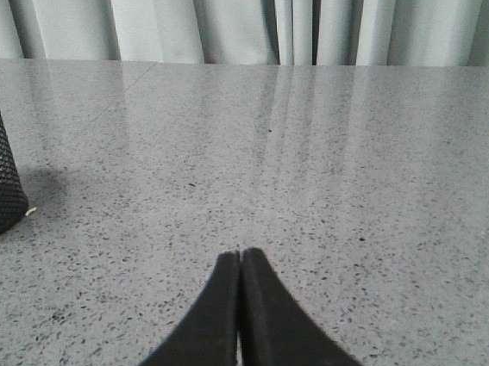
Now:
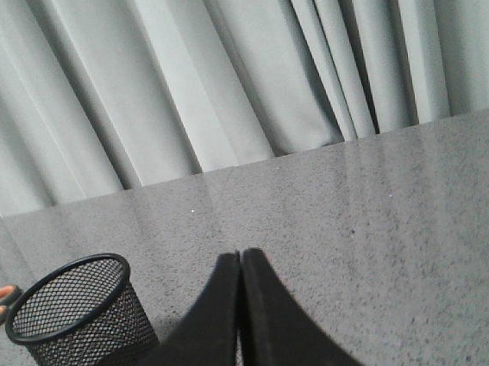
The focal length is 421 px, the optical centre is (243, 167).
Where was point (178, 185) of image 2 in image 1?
[88, 65]
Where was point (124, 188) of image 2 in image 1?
[25, 56]
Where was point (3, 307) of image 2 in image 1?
out of view
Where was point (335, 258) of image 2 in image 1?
[245, 148]
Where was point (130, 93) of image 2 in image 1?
out of view
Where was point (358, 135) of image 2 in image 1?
[295, 62]
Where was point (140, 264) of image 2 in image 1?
[20, 120]
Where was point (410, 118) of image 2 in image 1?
[348, 59]
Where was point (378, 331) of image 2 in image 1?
[273, 207]
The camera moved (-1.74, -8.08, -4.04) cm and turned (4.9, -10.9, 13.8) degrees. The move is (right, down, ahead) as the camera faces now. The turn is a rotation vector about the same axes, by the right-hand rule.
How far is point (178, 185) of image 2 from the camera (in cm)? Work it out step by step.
Same point in image 1: (88, 65)
Lens distortion: small
Without the rotation = (88, 65) rotated by (-4.9, 10.9, -13.8) degrees = (161, 134)
Parallax in y = 134 − 185 = -51 px
Pixels from centre = 134 − 167 = -33 px
Depth = (focal length × move down − pixels from centre × move ahead) / parallax = (421 × (-8.08) − (-33) × (-4.04)) / (-51) = (-3401.68 − 133.32) / (-51) = -3535 / (-51) = 69.3 cm
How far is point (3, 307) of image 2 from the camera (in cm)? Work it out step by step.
Same point in image 1: out of view, so can't triangulate
Depth ≈ 48.7 cm
